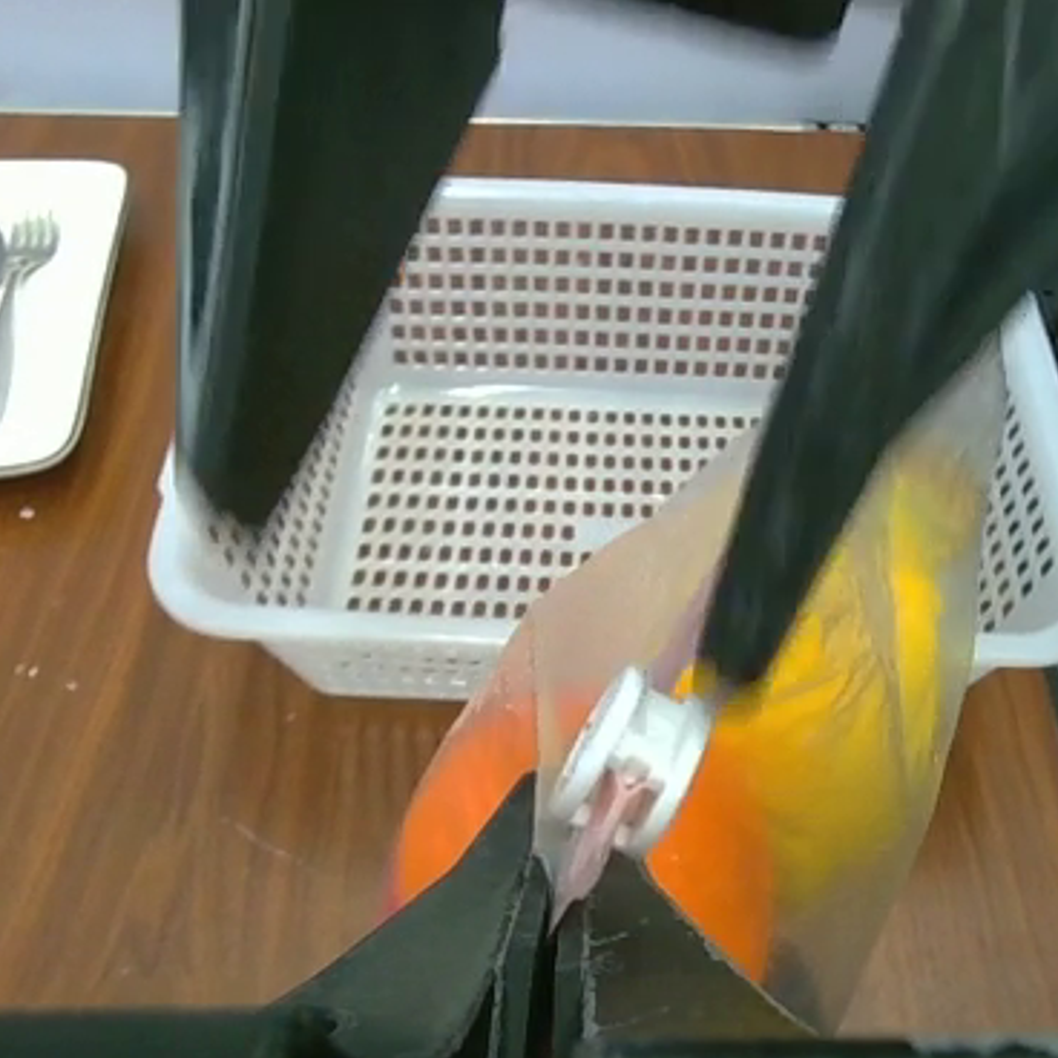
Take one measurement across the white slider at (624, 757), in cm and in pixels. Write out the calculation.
Actual span ≈ 1.1 cm
Endpoints: (583, 737), (685, 788)
Span in the image = √((685 − 583)² + (788 − 737)²) = 114 px
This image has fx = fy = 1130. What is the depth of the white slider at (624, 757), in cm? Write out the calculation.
Distance from the camera = focal length × actual span ÷ span in the image = 1130 × 1.1 ÷ 114 = 10.9 cm
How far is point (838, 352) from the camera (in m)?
0.080
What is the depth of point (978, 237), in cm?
7.8
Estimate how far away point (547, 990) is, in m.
0.088
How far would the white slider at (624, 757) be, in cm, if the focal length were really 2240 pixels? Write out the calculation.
Distance from the camera = focal length × actual span ÷ span in the image = 2240 × 1.1 ÷ 114 = 21.6 cm
